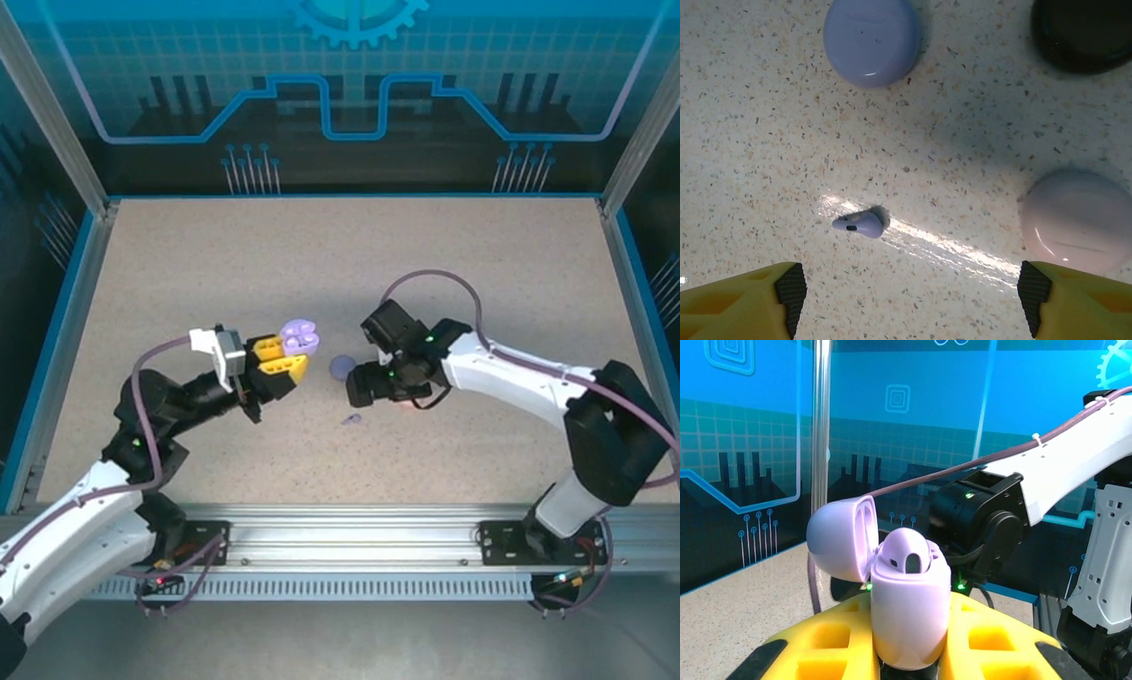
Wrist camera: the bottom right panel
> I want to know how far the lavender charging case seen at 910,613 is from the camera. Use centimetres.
Roughly 6.1 cm.
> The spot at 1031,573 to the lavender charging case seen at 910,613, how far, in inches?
Roughly 30.3 in.
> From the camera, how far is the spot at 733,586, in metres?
Roughly 0.630 m.
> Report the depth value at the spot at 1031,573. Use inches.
Roughly 29.0 in.
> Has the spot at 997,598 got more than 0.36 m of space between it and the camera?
Yes.
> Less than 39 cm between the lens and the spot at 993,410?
No.
